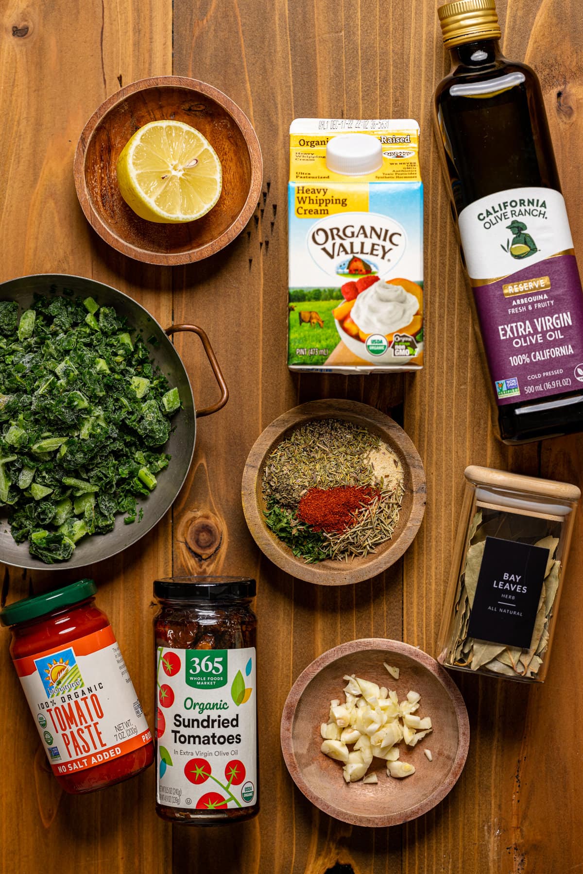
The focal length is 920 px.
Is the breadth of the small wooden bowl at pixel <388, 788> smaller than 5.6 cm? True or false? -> false
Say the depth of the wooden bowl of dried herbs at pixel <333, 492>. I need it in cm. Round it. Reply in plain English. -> Judging by eye, the wooden bowl of dried herbs at pixel <333, 492> is 51 cm from the camera.
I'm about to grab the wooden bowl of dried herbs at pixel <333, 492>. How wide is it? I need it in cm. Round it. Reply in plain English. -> In reality, the wooden bowl of dried herbs at pixel <333, 492> is 10 cm wide.
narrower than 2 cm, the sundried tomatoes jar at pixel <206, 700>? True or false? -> false
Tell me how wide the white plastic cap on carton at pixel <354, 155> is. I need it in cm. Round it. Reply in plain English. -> The breadth of the white plastic cap on carton at pixel <354, 155> is about 3 cm.
